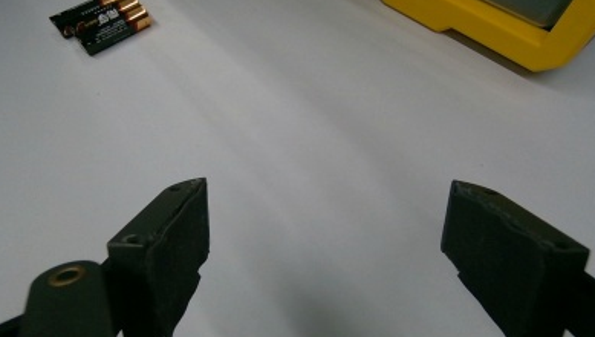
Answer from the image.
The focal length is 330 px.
Measured from the camera, the point at x=338, y=279 is 14.1 centimetres away.
Judging by eye, the batteries at x=101, y=20 are 22.7 centimetres from the camera.
The point at x=392, y=6 sits deeper in the scene than the point at x=26, y=232, by 9.3 centimetres.
Looking at the point at x=430, y=34 and the point at x=507, y=328, what sits nearer the lens is the point at x=507, y=328.
Between the point at x=228, y=152 and the point at x=109, y=273, the object deeper in the scene is the point at x=228, y=152.
As the crow flies, the batteries at x=101, y=20 to the point at x=109, y=273 is 22.7 centimetres.
A straight line from the point at x=228, y=152 to the point at x=430, y=34 would be 16.4 centimetres long.
